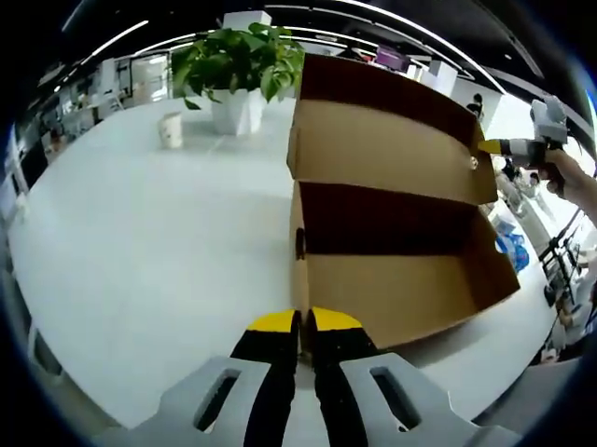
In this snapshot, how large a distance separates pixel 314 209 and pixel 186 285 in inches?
6.59

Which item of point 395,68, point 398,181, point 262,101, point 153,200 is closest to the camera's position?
point 398,181

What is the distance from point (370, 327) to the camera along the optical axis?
0.178 meters

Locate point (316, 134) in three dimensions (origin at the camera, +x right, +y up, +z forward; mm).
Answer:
(12, 94, 196)

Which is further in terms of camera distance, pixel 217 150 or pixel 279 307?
pixel 217 150

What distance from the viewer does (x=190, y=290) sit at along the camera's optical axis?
0.182 metres

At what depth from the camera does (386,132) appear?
0.209m

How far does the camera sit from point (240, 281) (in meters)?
0.203

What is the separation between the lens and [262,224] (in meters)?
0.266

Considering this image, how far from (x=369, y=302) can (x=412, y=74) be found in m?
6.013

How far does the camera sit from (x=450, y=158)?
0.219 m

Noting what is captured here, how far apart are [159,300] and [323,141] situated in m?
0.254

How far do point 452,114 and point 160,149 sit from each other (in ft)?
2.027

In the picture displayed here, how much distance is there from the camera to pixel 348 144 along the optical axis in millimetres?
200

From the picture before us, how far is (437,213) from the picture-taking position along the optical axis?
0.212m

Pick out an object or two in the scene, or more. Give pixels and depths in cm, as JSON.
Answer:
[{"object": "small paper cup", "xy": [171, 129], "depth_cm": 34.5}, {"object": "white table", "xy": [140, 242], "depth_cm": 20.4}, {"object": "potted plant", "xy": [241, 65], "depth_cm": 29.8}]

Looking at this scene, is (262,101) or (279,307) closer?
(279,307)

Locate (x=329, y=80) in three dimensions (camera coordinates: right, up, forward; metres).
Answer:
(0.029, 0.169, 0.190)
